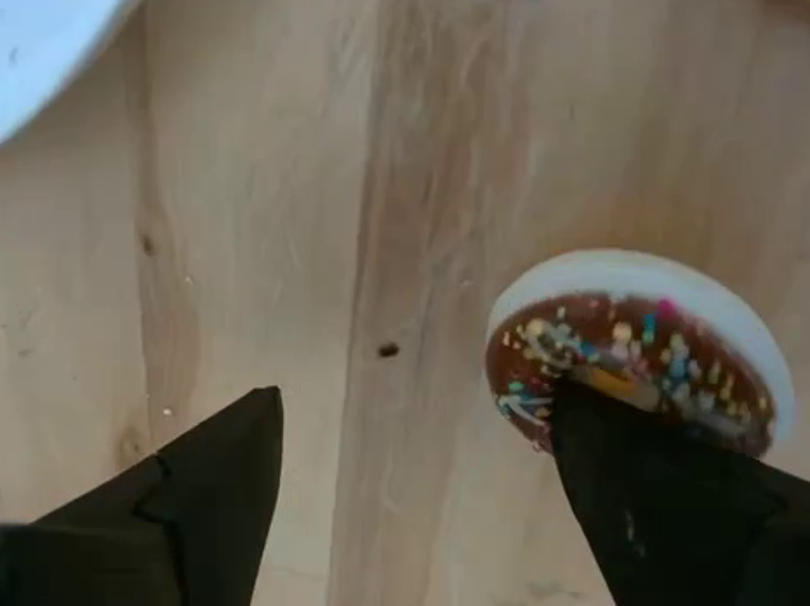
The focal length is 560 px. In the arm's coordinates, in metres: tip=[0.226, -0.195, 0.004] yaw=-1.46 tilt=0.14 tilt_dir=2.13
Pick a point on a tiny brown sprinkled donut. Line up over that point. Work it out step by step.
Tiny brown sprinkled donut: at (642, 356)
Where the gripper would land: (416, 348)
Gap right in the picture ~ 0.038 m
Gap up in the picture ~ 0.015 m
Picture right, in the arm's axes = (cos(yaw), sin(yaw)) = (cos(-1.46), sin(-1.46)) = (0.111, -0.994)
Picture up, in the arm's axes = (-sin(yaw), cos(yaw)) = (0.994, 0.111)
Move = gap right * picture right + gap up * picture up = 0.038 * (0.111, -0.994) + 0.015 * (0.994, 0.111) = (0.019, -0.036) m
New position = tip + move = (0.226, -0.195) + (0.019, -0.036) = (0.245, -0.231) m
Distance to move = sqrt(0.019**2 + (-0.036)**2) = 0.041 m
Lined up already (within 0.02 m)? 0.041 >= 0.02, so no
